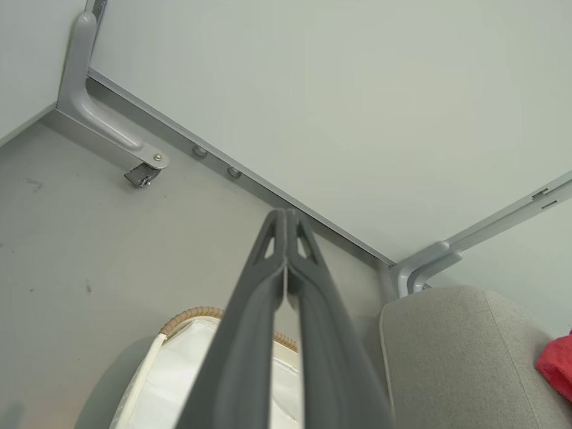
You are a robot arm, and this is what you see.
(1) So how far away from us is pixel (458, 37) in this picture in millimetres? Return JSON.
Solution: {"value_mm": 498}
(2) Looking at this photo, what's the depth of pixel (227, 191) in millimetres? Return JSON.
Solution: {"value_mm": 768}
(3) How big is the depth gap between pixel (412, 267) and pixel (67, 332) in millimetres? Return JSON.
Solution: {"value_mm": 505}
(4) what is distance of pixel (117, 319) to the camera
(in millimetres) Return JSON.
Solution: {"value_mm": 466}
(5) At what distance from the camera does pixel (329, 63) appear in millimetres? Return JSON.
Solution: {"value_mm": 546}
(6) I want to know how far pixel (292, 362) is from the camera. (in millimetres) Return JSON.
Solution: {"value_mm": 469}
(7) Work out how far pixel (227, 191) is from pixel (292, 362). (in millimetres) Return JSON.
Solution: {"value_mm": 443}
